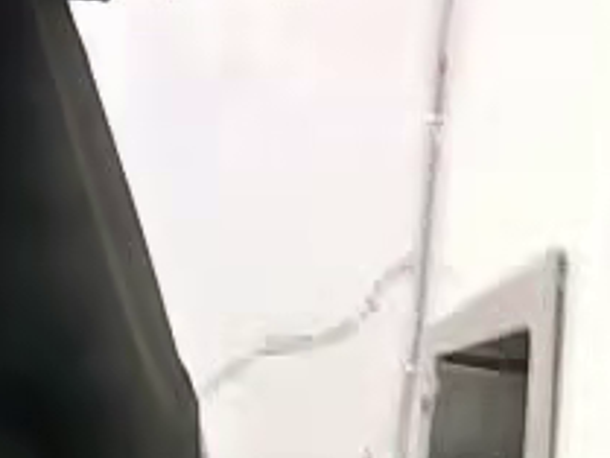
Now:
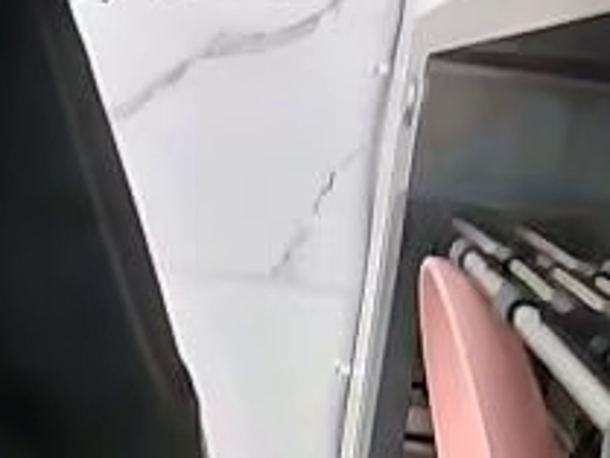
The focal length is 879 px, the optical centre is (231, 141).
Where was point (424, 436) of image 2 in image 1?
out of view
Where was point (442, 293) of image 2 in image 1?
out of view
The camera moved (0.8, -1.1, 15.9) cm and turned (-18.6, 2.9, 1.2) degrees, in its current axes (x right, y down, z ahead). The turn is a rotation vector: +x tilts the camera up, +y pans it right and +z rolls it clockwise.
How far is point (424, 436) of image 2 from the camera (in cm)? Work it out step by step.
Match in image 1: out of view, so can't triangulate
Depth by eye ≈ 43.8 cm
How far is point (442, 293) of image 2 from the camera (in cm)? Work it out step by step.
Match in image 1: out of view, so can't triangulate
Depth by eye ≈ 37.2 cm
